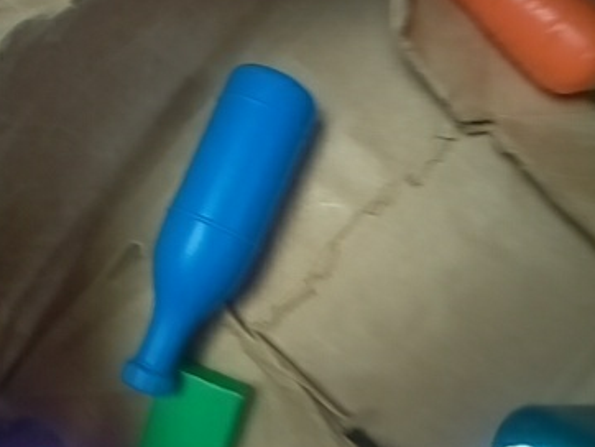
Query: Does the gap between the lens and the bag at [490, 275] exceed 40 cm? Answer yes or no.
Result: no
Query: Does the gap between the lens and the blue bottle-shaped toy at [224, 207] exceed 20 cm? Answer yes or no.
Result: no
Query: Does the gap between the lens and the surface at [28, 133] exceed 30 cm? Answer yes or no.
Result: no
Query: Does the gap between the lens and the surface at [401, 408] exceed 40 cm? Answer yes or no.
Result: no
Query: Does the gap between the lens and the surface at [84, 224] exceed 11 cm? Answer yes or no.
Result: yes
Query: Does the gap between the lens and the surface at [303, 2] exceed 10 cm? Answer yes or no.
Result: yes
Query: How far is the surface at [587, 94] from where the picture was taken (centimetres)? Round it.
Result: 20 cm
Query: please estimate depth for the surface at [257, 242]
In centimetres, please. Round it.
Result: 18 cm
